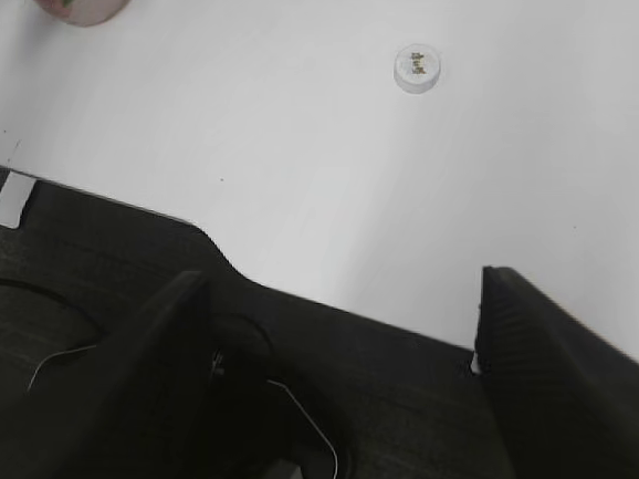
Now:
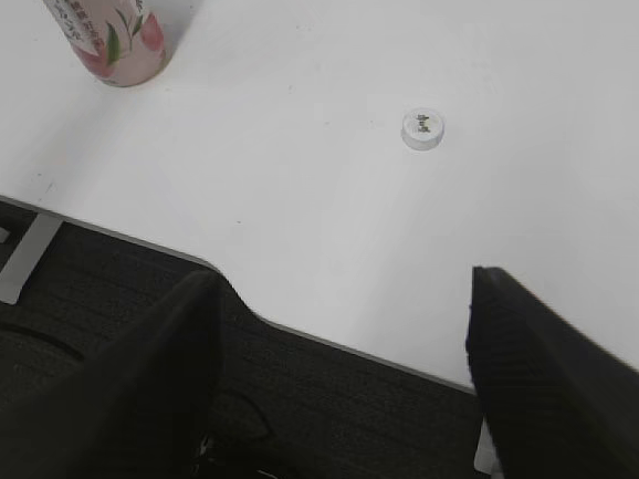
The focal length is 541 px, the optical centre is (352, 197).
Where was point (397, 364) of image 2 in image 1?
[391, 325]
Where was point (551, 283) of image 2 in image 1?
[552, 238]
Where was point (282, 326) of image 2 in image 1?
[272, 289]
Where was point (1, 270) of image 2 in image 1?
[0, 197]
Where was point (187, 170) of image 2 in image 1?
[162, 123]
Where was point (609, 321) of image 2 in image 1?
[611, 276]
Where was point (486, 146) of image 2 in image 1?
[487, 86]
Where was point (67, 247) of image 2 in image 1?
hidden
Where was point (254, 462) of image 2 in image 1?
[265, 371]
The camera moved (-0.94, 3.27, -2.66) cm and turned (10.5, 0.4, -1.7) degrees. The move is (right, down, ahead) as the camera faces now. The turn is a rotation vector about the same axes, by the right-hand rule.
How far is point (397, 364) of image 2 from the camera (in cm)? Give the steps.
Same point in image 1: (391, 325)
Lens distortion: small
With the camera's turn undone = (391, 325) rotated by (-10.5, -0.4, 1.7) degrees = (384, 437)
Parallax in y = 437 − 364 = 73 px
Pixels from centre = 437 − 197 = 240 px
Depth = (focal length × move down − pixels from centre × move ahead) / parallax = (541 × 3.27 − 240 × (-2.66)) / 73 = (1769.07 − (-638.4)) / 73 = 2407.47 / 73 = 33.0 cm
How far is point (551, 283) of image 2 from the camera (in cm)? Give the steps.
Same point in image 1: (552, 238)
Lens distortion: small
With the camera's turn undone = (552, 238) rotated by (-10.5, -0.4, 1.7) degrees = (551, 346)
Parallax in y = 346 − 283 = 63 px
Pixels from centre = 346 − 197 = 149 px
Depth = (focal length × move down − pixels from centre × move ahead) / parallax = (541 × 3.27 − 149 × (-2.66)) / 63 = (1769.07 − (-396.34)) / 63 = 2165.41 / 63 = 34.4 cm
